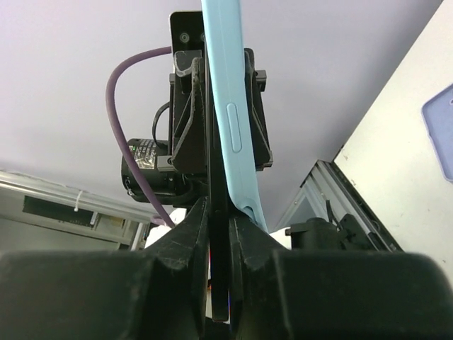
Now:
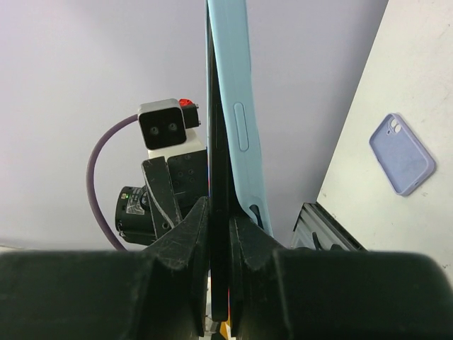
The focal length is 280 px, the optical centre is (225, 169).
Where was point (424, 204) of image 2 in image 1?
out of view
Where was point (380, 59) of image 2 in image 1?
out of view
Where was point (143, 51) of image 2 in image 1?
out of view
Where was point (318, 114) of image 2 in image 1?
[361, 60]
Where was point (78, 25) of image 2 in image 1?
out of view
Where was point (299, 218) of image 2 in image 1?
[309, 175]
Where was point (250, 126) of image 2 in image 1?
moved
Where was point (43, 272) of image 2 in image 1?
on the gripper
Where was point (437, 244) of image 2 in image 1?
out of view
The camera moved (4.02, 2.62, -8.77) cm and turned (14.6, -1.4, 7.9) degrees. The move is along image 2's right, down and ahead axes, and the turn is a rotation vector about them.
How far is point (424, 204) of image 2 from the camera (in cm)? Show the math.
Match in image 1: out of view, so can't triangulate
Depth by eye: about 40.9 cm
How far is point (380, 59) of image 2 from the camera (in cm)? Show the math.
Match in image 1: out of view, so can't triangulate
Depth by eye: about 57.9 cm
